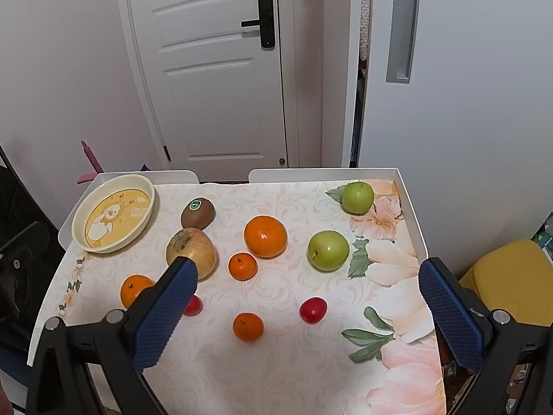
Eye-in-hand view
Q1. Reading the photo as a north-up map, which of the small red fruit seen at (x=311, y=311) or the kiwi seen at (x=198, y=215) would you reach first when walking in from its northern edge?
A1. the kiwi

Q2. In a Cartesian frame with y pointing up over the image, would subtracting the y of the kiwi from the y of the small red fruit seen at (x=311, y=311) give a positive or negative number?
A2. negative

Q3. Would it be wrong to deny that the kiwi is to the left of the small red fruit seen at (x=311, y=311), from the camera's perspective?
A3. yes

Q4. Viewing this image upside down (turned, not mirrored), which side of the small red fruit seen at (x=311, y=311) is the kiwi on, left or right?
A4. right

